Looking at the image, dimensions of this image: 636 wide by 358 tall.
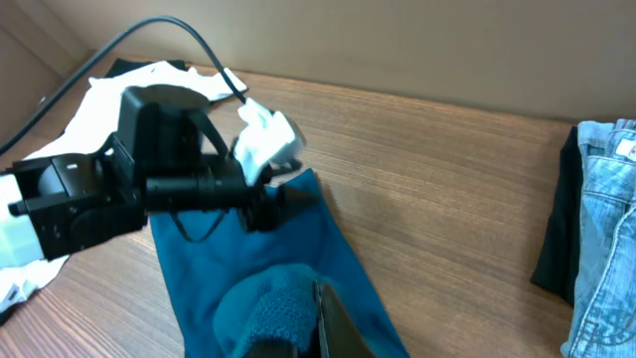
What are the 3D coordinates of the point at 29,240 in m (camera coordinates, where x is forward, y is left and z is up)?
(0.227, 0.203, -0.044)

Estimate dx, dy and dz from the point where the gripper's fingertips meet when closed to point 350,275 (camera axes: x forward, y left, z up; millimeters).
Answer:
(306, -44, -87)

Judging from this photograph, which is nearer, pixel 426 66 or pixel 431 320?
pixel 431 320

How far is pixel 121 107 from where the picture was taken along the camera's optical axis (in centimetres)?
26.7

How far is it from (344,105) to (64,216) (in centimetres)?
41.2

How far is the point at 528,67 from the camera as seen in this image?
37.8 cm

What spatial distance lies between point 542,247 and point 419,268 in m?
0.133

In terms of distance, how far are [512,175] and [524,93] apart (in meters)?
0.108

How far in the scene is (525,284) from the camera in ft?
1.153

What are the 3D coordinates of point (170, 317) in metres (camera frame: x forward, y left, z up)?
(0.437, 0.197, -0.191)

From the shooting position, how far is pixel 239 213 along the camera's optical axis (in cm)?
36.9

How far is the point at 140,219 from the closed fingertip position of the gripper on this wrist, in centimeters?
24.0

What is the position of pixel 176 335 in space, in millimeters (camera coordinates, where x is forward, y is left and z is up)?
(423, 183, -208)

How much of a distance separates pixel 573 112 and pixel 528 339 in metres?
0.287

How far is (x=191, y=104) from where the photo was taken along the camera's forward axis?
280 millimetres

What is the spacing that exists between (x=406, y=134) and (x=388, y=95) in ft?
0.277

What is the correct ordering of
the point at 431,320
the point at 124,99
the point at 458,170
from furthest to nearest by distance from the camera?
1. the point at 458,170
2. the point at 431,320
3. the point at 124,99

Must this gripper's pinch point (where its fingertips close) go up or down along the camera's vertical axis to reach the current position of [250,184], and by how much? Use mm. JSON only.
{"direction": "up", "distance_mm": 28}

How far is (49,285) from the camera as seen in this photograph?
515mm

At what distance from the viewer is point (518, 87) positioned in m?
0.410

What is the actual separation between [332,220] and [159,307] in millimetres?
271

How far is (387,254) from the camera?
0.406m

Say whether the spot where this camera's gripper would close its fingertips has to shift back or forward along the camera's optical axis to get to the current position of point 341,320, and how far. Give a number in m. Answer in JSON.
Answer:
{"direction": "back", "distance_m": 0.027}

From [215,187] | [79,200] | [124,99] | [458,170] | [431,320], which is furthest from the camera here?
[458,170]

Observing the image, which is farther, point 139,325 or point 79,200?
point 139,325

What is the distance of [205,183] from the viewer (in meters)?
0.317

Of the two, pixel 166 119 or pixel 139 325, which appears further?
pixel 139 325
